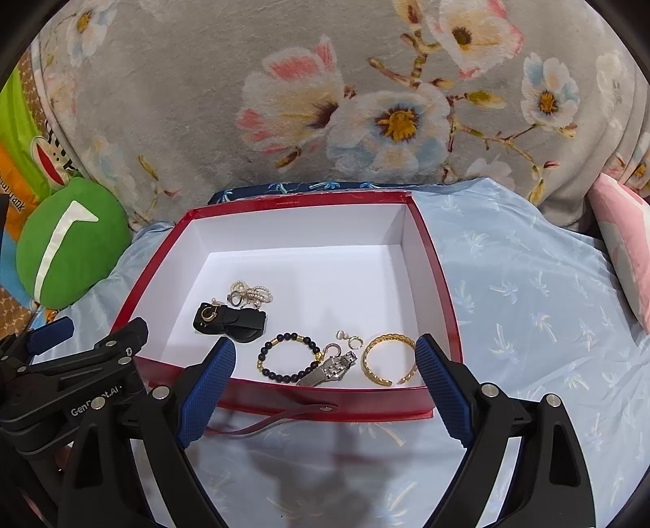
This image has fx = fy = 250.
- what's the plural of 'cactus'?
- cacti or cactuses
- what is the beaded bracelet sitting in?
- The beaded bracelet is in the open box with the red rim and white inside.
- the red box at pixel (441, 293) vs the grey floral blanket at pixel (325, 94), which is further away
Answer in a sentence.
- Comparing how far the red box at pixel (441, 293) and the grey floral blanket at pixel (325, 94) are from the camera, the farther is the grey floral blanket.
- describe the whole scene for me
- An open red-rimmed box with a few pieces of jewellery inside rests on a light blue patterned sheet. A grey floral blanket lies behind it, with a round green cushion to the left and part of a pink and white item at the right edge. Black gripper arms with blue pads reach in from the bottom.
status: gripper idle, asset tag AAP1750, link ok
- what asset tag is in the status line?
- The asset tag is AAP1750.
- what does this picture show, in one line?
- A gripper with blue pads is in front of an open box of jewellery on a light blue sheet.
